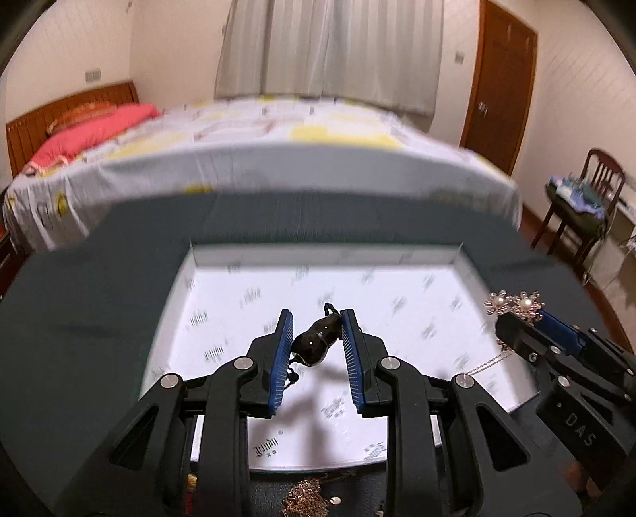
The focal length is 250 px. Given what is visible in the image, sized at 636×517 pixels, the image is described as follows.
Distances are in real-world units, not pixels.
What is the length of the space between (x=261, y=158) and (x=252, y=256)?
285 mm

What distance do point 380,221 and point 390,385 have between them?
1.167 feet

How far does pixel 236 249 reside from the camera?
253 millimetres

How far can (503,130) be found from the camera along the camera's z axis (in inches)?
63.44

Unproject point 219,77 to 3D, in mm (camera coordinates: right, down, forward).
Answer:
(-733, -1331, 1347)

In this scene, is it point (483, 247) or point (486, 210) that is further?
point (486, 210)

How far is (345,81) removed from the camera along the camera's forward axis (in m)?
1.41

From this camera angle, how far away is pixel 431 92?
143.7cm

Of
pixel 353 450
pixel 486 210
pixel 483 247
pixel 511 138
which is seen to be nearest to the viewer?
pixel 353 450

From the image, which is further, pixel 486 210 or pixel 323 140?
pixel 486 210

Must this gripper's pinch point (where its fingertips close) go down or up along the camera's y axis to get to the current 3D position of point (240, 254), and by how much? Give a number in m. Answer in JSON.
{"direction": "up", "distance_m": 0.037}

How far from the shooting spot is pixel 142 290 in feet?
0.75

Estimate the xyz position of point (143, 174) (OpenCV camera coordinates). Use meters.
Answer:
(-0.414, -0.195, 0.449)

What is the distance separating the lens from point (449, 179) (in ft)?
1.59

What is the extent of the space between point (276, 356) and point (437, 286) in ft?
0.79

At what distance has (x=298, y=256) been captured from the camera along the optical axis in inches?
10.41

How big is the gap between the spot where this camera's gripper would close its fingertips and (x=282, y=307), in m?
0.11

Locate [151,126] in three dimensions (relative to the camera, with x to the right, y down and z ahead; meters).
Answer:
(-0.795, -0.623, 0.843)

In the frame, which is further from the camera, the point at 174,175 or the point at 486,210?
the point at 486,210

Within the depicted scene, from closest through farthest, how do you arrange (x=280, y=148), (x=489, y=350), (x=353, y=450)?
(x=353, y=450) → (x=489, y=350) → (x=280, y=148)

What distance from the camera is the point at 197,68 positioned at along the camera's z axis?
1300 millimetres

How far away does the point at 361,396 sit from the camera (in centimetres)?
6.5

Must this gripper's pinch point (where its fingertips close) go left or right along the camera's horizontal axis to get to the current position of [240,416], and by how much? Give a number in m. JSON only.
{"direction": "left", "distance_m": 0.021}

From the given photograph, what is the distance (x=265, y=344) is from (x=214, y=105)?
1.69m

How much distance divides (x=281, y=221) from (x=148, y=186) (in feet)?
1.21

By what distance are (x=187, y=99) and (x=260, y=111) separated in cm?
114.0

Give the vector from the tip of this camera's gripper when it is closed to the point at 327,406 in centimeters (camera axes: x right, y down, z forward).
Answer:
(0.7, 7.8, 3.0)
